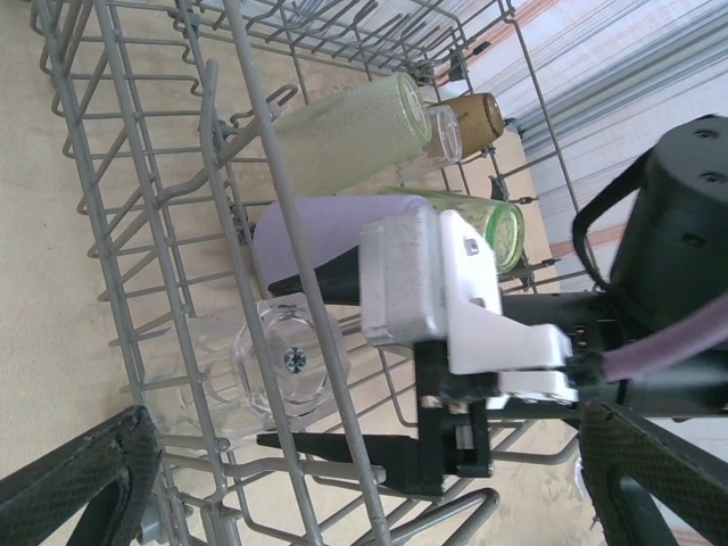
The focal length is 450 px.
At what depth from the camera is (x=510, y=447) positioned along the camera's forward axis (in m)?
0.579

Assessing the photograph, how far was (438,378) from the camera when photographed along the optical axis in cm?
13.1

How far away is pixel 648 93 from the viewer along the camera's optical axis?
76.3 centimetres

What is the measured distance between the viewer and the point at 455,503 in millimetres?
170

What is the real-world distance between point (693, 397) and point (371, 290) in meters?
0.149

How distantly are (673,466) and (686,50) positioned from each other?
2.912 feet

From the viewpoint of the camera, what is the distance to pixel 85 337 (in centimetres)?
29.7

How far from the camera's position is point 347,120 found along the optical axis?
1.122 feet

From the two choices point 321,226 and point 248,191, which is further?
point 248,191

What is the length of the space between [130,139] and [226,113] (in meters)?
0.246

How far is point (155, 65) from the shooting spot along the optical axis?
379 mm

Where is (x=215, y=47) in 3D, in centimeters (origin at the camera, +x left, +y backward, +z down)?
(14.0, -42.8, -21.7)

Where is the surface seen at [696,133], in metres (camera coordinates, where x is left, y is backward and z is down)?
(-0.114, -0.149, -0.046)

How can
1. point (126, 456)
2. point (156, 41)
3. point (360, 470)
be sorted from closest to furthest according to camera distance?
1. point (126, 456)
2. point (360, 470)
3. point (156, 41)

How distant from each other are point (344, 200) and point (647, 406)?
0.215m

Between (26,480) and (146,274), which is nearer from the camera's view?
(26,480)

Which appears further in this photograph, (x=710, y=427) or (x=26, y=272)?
(x=710, y=427)

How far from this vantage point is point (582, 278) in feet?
2.778

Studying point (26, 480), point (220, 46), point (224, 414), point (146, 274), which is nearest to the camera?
point (26, 480)

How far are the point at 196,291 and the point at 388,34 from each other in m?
0.419

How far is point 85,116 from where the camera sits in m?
0.323

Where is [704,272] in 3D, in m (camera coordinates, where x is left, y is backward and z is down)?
(-0.112, -0.142, 0.001)

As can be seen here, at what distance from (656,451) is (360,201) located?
0.250 meters
